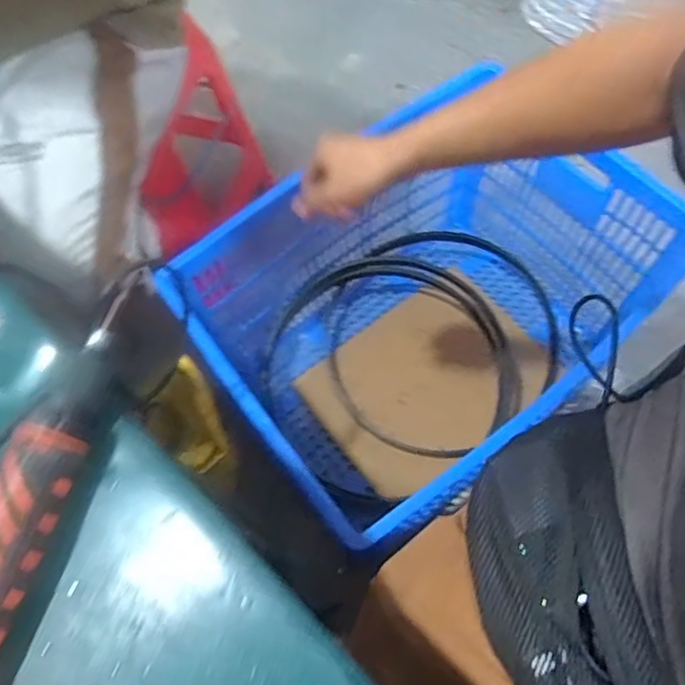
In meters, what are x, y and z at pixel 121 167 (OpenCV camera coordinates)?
(-0.297, -0.235, 0.764)

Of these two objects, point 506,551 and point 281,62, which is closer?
point 506,551

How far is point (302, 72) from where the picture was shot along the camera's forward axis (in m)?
1.645

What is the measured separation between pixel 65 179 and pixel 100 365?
455 millimetres

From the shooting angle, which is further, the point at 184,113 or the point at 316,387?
the point at 184,113

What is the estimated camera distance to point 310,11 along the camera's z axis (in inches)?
64.89

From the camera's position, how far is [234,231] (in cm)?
87.3

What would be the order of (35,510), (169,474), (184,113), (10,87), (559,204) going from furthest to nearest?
(184,113) > (559,204) > (10,87) > (169,474) > (35,510)

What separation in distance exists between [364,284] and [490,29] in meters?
0.938

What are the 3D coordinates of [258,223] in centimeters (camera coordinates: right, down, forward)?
(-13.2, -18.5, 89.3)

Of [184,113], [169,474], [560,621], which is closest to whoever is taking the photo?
[169,474]

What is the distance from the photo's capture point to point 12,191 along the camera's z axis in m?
0.676

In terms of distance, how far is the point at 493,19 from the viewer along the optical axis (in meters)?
1.655

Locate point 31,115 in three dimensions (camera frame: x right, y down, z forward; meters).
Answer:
(-0.383, -0.280, 0.699)

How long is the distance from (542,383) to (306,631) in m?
0.960

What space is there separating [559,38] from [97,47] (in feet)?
4.470

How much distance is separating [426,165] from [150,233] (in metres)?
0.719

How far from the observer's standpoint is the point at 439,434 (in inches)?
43.53

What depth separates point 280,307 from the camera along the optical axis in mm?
1095

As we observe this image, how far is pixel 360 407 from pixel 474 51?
114.5 cm

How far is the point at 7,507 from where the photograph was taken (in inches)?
11.68

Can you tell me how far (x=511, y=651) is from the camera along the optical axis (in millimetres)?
433

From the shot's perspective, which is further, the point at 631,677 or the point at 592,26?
the point at 592,26
